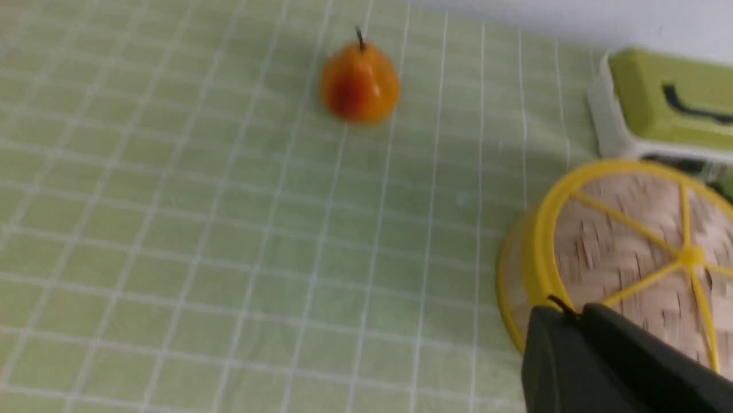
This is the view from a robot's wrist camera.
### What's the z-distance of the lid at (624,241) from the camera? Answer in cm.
37.9 cm.

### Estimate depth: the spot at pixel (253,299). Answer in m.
0.419 m.

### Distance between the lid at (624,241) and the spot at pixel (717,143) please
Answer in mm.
201 mm.

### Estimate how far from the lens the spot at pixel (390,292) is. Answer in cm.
44.8 cm.

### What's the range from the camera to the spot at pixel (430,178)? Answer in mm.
520 mm.

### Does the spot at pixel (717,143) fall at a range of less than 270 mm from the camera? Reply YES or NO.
NO.

